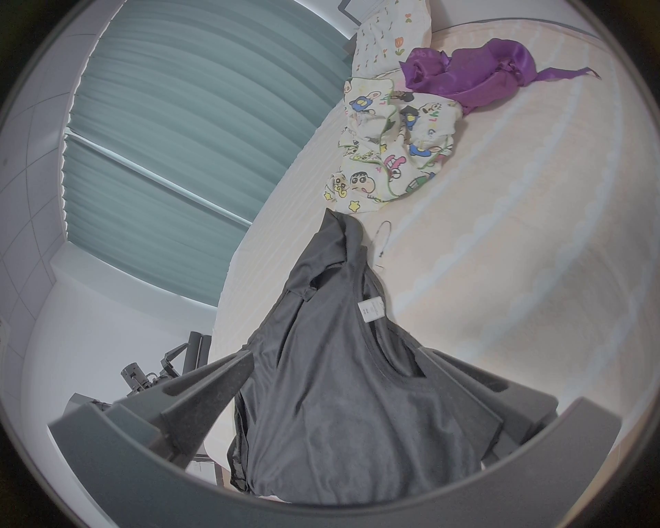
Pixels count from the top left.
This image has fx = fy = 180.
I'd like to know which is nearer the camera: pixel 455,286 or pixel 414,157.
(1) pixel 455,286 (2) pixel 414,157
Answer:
(1)
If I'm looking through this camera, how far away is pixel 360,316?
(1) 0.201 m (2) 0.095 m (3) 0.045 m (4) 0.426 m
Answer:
(1)
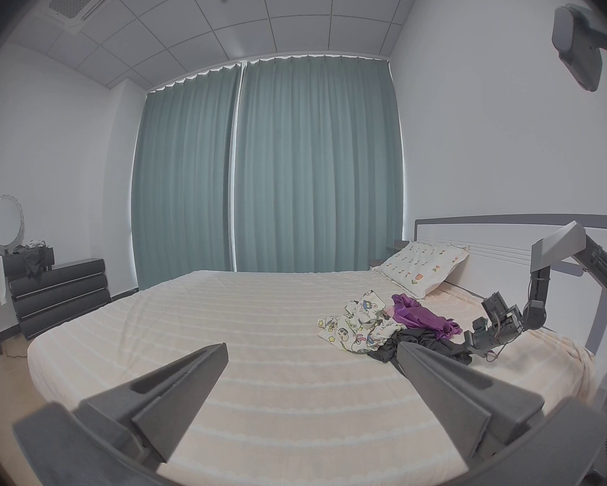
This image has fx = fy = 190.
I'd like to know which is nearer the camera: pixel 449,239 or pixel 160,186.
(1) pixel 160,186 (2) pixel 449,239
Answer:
(2)
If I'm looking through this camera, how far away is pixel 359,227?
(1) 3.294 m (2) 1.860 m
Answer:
(2)
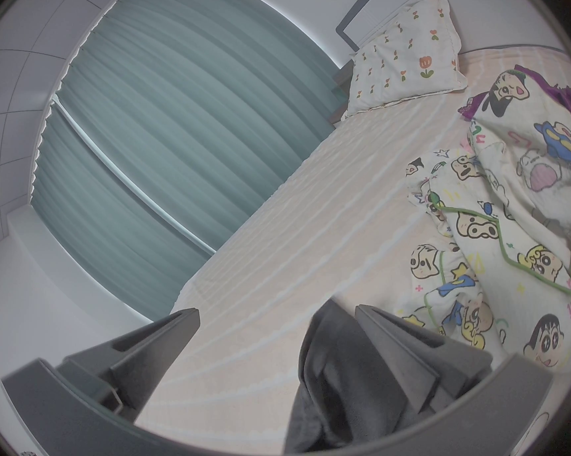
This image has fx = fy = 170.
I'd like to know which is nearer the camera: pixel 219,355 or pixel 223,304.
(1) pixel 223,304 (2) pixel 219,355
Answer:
(2)
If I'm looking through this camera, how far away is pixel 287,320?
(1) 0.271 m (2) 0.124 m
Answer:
(1)
